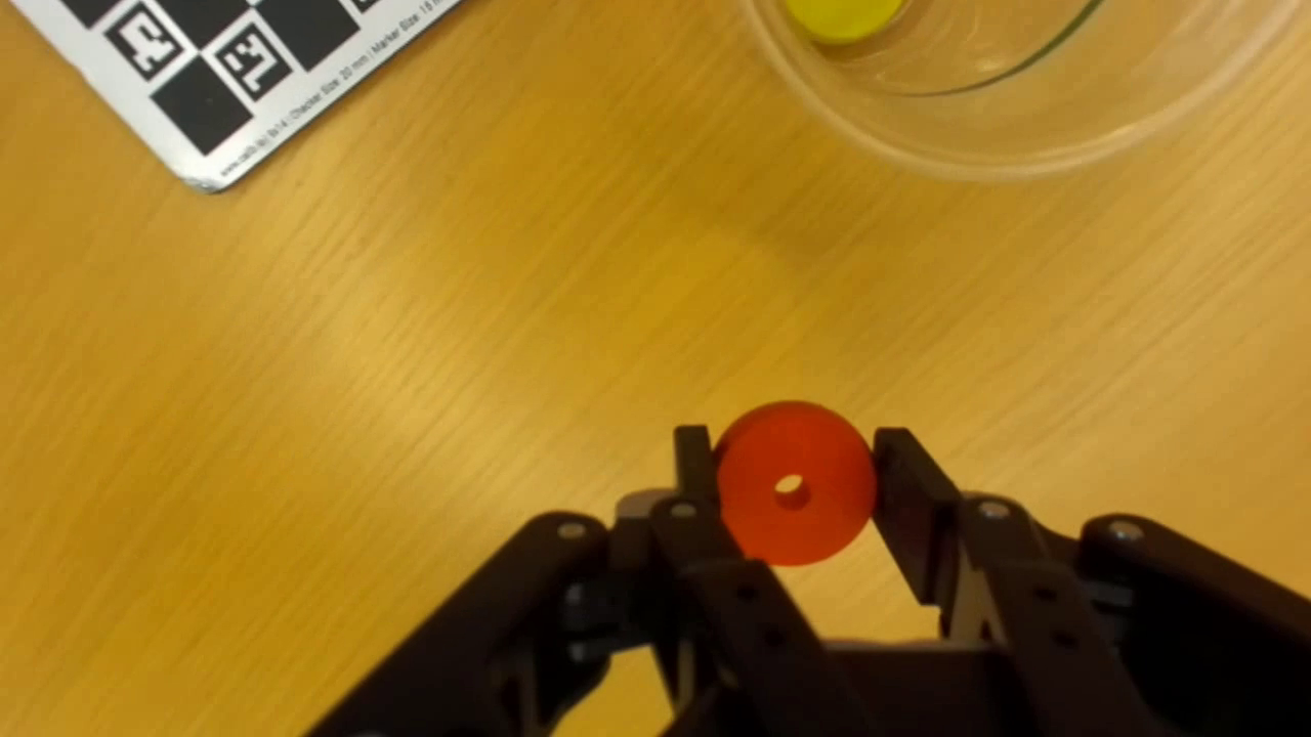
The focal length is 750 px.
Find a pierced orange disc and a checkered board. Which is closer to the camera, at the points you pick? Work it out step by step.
Pierced orange disc: pixel (790, 451), depth ≈ 15.9 cm
Checkered board: pixel (216, 73), depth ≈ 20.6 cm
Compare the depths: 15.9 < 20.6
Closer: pierced orange disc
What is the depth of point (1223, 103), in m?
0.221
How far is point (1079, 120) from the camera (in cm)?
22.2
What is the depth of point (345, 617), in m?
0.283
